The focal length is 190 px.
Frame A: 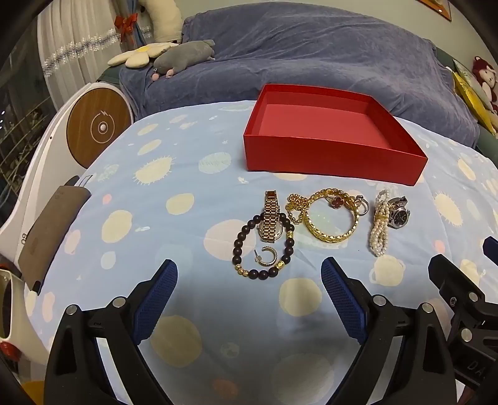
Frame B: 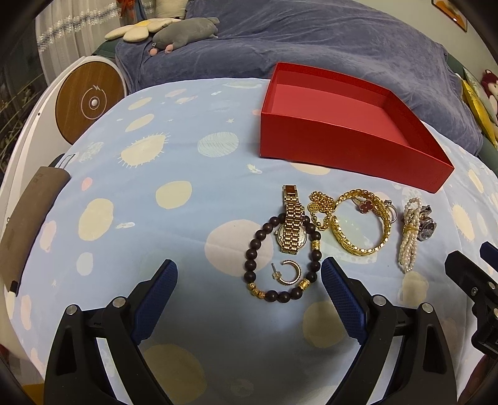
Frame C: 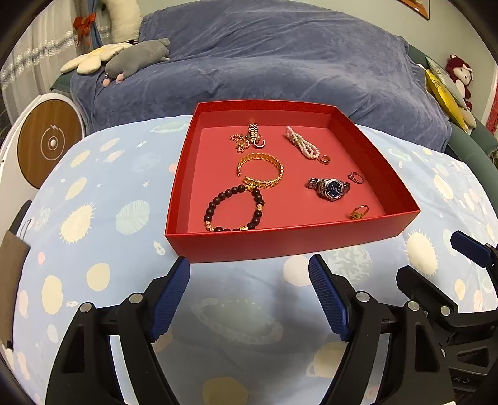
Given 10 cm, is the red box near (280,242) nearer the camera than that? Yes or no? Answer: No.
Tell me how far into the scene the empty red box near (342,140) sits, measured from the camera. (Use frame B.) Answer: 15.2 cm.
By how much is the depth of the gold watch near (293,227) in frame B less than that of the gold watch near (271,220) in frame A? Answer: 4.1 cm.
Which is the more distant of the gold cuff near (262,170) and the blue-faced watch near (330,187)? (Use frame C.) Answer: The gold cuff.
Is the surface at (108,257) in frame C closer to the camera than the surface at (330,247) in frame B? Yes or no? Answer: No.
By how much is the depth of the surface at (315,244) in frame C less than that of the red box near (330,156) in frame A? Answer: 4.2 cm.
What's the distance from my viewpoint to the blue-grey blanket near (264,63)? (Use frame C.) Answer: 68.5 cm.
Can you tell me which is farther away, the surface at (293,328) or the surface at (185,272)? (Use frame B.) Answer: The surface at (185,272).
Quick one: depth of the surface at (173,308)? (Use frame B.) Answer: 10.9 cm.
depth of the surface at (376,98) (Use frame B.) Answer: 27.3 cm.
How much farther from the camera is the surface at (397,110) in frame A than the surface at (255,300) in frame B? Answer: 50.1 cm.
